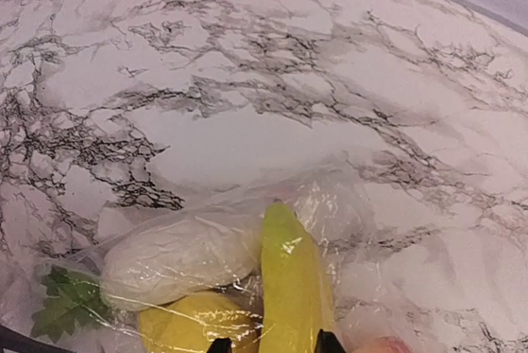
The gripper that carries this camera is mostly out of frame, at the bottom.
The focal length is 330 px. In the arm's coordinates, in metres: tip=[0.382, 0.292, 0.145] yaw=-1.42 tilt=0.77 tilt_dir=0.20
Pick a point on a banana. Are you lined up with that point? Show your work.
Banana: at (298, 308)
Going straight down, the gripper lands at: (277, 325)
Error right in the image ≈ 0.011 m
Error up in the image ≈ 0.008 m
Image right, in the arm's axes = (cos(yaw), sin(yaw)) = (cos(-1.42), sin(-1.42)) = (0.150, -0.989)
Image up, in the arm's axes = (-sin(yaw), cos(yaw)) = (0.989, 0.150)
Move = error right * image right + error up * image up = 0.011 * (0.150, -0.989) + 0.008 * (0.989, 0.150) = (0.010, -0.010) m
Target = tip + move = (0.382, 0.292) + (0.010, -0.010) = (0.392, 0.282) m
Length of the move = sqrt(0.010^2 + (-0.010)^2) = 0.014 m
Lined up (within 0.02 m)? 0.014 < 0.02, so yes
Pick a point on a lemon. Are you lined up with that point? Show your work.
Lemon: at (179, 329)
Going straight down, the gripper lands at: (277, 325)
Error right in the image ≈ -0.058 m
Error up in the image ≈ -0.007 m
Image right, in the arm's axes = (cos(yaw), sin(yaw)) = (cos(-1.42), sin(-1.42)) = (0.150, -0.989)
Image up, in the arm's axes = (-sin(yaw), cos(yaw)) = (0.989, 0.150)
Move = error right * image right + error up * image up = -0.058 * (0.150, -0.989) + (-0.007) * (0.989, 0.150) = (-0.016, 0.056) m
Target = tip + move = (0.382, 0.292) + (-0.016, 0.056) = (0.366, 0.348) m
Length of the move = sqrt((-0.016)^2 + 0.056^2) = 0.058 m
Lined up (within 0.02 m)? 0.058 >= 0.02, so no
